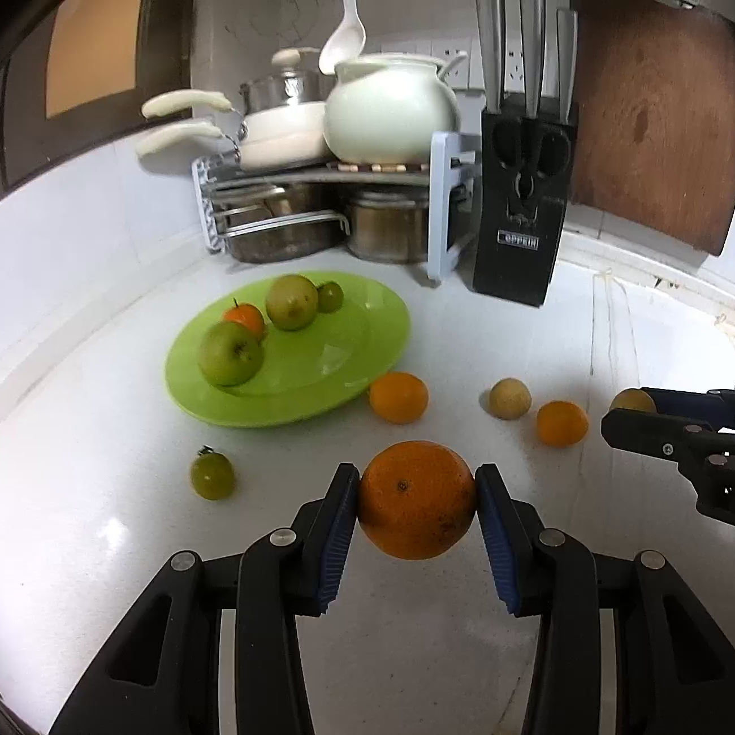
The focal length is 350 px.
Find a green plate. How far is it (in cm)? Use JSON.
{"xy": [341, 362], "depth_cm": 26.9}
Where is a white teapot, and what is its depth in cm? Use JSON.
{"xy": [389, 107], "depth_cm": 25.8}
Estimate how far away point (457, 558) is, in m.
0.164
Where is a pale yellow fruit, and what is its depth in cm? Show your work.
Position in the image: (509, 398)
Edge pixels: (488, 398), (531, 398)
Apparent size = 531 - 488 = 43 px
Real size ~ 2.9 cm
Depth = focal length * real size / apparent size = 350 * 2.9 / 43 = 23.6 cm
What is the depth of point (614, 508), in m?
0.182
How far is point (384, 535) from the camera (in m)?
0.101
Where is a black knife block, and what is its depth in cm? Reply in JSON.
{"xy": [519, 208], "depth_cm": 30.2}
